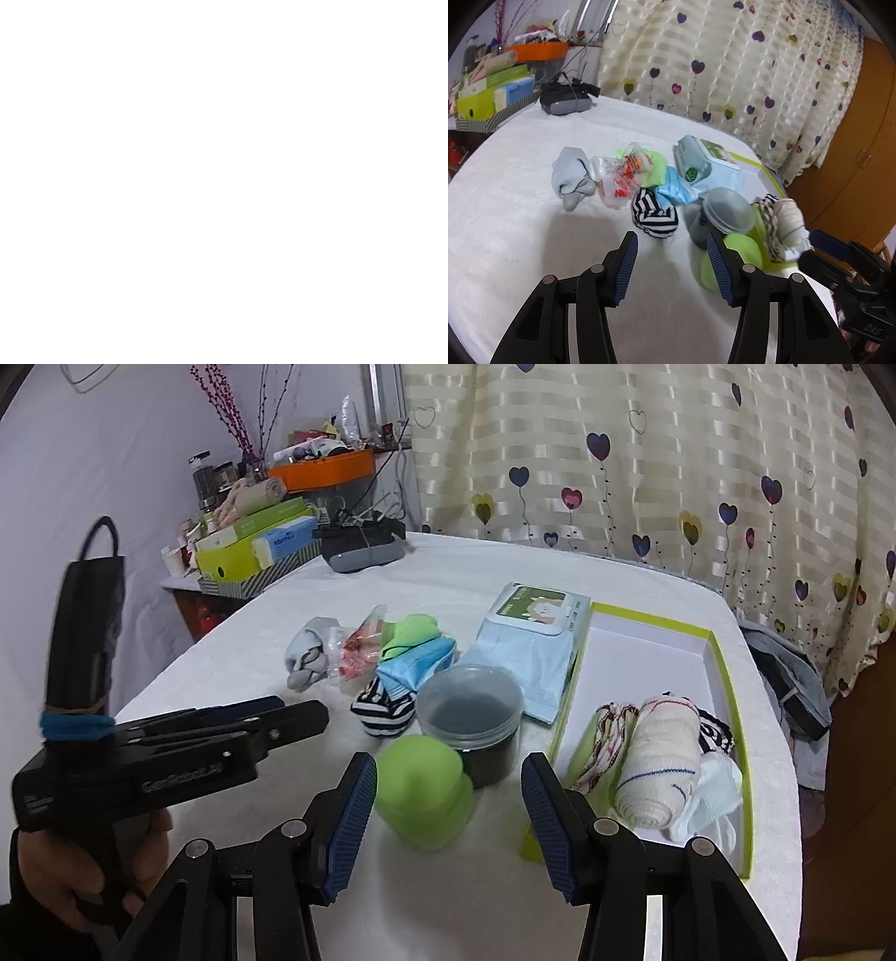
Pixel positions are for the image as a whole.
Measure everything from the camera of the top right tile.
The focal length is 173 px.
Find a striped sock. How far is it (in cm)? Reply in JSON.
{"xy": [655, 215], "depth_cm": 18.9}
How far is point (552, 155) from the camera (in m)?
0.23
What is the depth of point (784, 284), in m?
0.06
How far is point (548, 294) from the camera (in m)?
0.05
